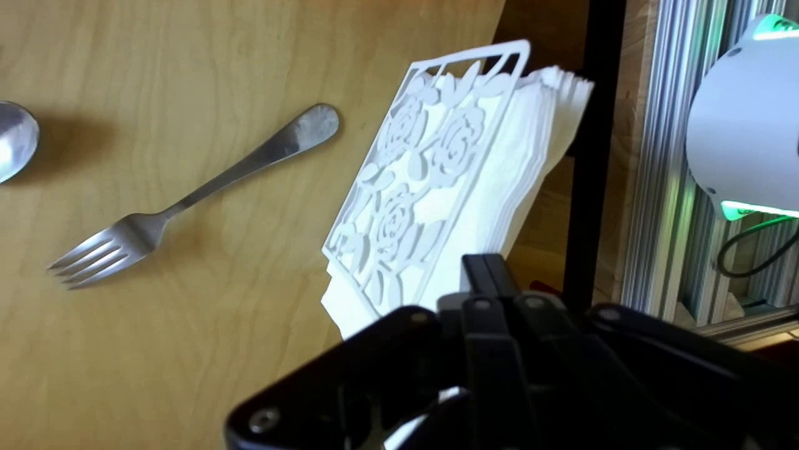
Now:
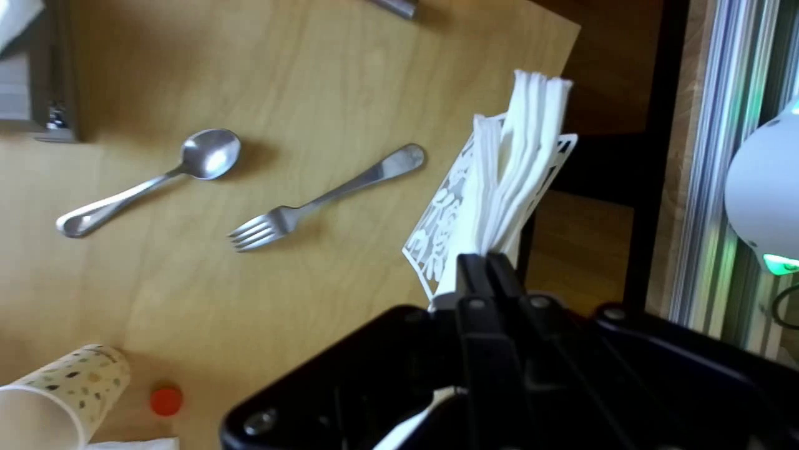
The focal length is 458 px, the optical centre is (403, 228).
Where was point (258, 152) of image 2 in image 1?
[78, 134]
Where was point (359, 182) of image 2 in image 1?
[252, 165]
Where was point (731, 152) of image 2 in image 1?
[692, 91]
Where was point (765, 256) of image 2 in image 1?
[723, 203]
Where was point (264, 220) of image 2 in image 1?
[108, 238]
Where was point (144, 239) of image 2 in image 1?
out of view
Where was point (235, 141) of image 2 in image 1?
[26, 121]
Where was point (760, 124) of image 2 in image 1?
[720, 54]
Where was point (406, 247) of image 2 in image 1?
[327, 247]
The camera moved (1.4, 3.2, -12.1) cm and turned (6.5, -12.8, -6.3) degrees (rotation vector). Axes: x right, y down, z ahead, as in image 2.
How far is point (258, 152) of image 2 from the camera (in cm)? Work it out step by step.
In image 1: (78, 134)
Lens distortion: small
With the camera's turn undone = (78, 134) rotated by (-6.5, 12.8, 6.3) degrees = (224, 170)
Shift in x = 224 - 258 = -34 px
Pixels from centre = 224 - 403 = -179 px
Depth = (focal length * move right - pixels from centre * move ahead) / shift = (458 * 1.4 - (-179) * (-12.1)) / (-34) = (641.2 - 2165.9) / (-34) = -1524.7 / (-34) = 44.8 cm
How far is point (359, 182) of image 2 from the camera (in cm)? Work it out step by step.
In image 1: (252, 165)
Lens distortion: small
With the camera's turn undone = (252, 165) rotated by (-6.5, 12.8, 6.3) degrees = (365, 209)
Shift in y = 209 - 182 = 27 px
Pixels from centre = 209 - 228 = -19 px
Depth = (focal length * move down - pixels from centre * move ahead) / shift = (458 * 3.2 - (-19) * (-12.1)) / 27 = (1465.6 - 229.9) / 27 = 1235.7 / 27 = 45.8 cm
